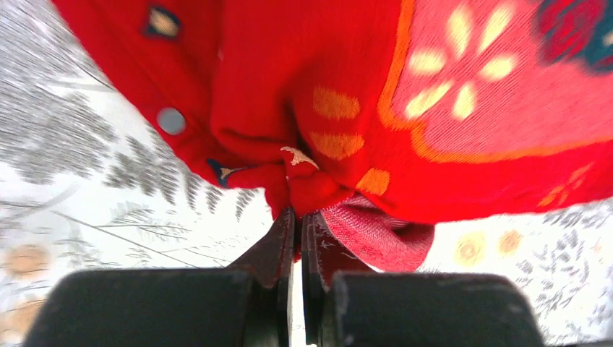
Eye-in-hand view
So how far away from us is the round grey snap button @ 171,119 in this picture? Close to 18.0 centimetres.
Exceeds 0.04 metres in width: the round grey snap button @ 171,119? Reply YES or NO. NO
